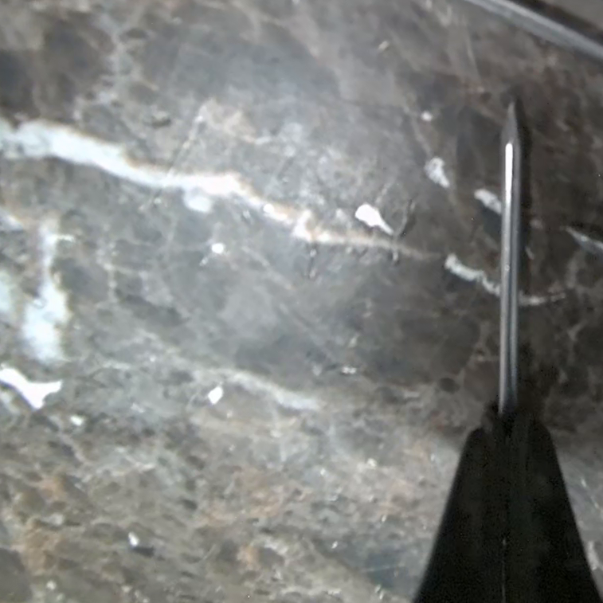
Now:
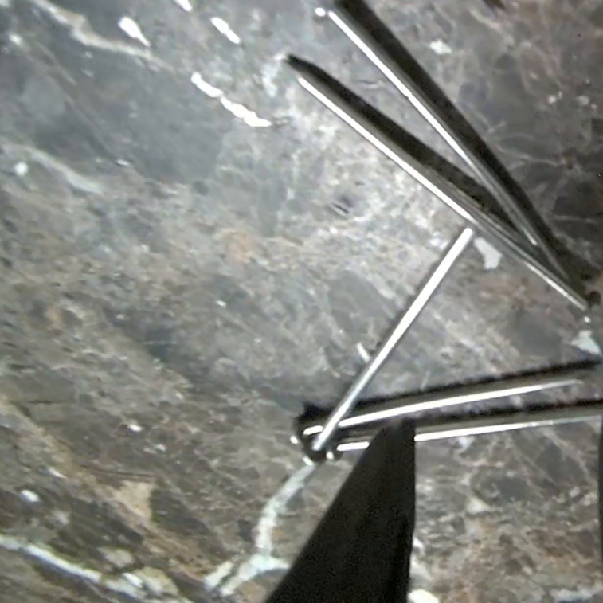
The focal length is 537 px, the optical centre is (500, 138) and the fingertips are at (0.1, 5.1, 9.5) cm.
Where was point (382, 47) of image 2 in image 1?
out of view
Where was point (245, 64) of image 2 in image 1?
[515, 238]
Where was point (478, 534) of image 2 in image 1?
out of view
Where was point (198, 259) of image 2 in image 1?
[440, 466]
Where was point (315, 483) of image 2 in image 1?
out of view
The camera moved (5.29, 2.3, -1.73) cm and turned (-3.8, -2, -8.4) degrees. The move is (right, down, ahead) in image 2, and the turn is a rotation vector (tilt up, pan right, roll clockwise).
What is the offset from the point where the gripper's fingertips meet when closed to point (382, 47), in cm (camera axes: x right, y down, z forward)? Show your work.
Same point in image 1: out of view, so can't triangulate
Depth by eye ~ 9.8 cm
Right of the camera = (x - centre x) * depth / focal length = (382 - 500) * 9.8 / 537 = -2.2 cm
Down from the camera = (y - centre y) * depth / focal length = (47 - 138) * 9.8 / 537 = -1.7 cm
From the fingertips = (right, down, depth) - fingertips = (-2.2, -1.7, 9.8) - (0.1, 5.1, 9.5) = (-2.3, -6.8, 0.3) cm
Between the fingers? no
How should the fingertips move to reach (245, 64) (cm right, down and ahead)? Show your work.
Same point in image 1: (515, 238)
Lens distortion: small
With the camera's turn undone = (515, 238) rotated by (3.8, 2, 8.4) degrees = (521, 204)
Shift in x = 521 - 245 = 276 px
Pixels from centre = 521 - 500 = 21 px
Depth = (focal length * move right - pixels from centre * move ahead) / shift = (537 * 5.29 - 21 * (-1.73)) / 276 = (2840.73 - (-36.33)) / 276 = 2877.06 / 276 = 10.4 cm
Right of the camera = (x - centre x) * depth / focal length = (245 - 500) * 10.4 / 537 = -4.9 cm
Down from the camera = (y - centre y) * depth / focal length = (64 - 138) * 10.4 / 537 = -1.4 cm
From the fingertips = (right, down, depth) - fingertips = (-4.9, -1.4, 10.4) - (0.1, 5.1, 9.5) = (-5.0, -6.5, 0.9) cm
Between the fingers? no
